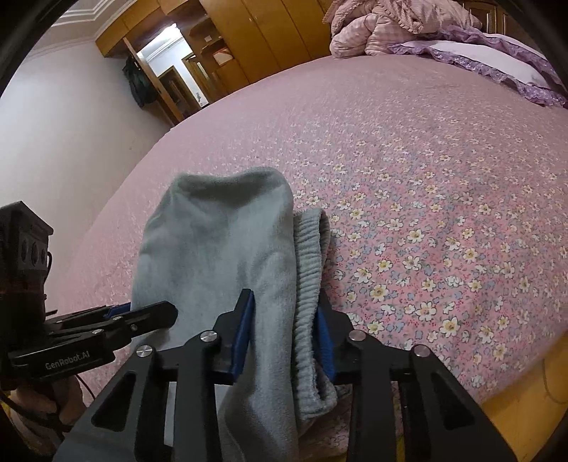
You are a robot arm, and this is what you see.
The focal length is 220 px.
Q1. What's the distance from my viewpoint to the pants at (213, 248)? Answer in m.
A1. It's 0.153 m away.

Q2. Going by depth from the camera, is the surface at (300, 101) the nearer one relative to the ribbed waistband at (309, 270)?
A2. Nope.

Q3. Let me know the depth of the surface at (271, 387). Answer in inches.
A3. Maybe 3.0 in.

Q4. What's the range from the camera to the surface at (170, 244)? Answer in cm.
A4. About 16.1 cm from the camera.

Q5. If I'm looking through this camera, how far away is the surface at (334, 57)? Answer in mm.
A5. The camera is 954 mm from the surface at (334, 57).

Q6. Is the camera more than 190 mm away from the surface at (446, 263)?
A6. Nope.

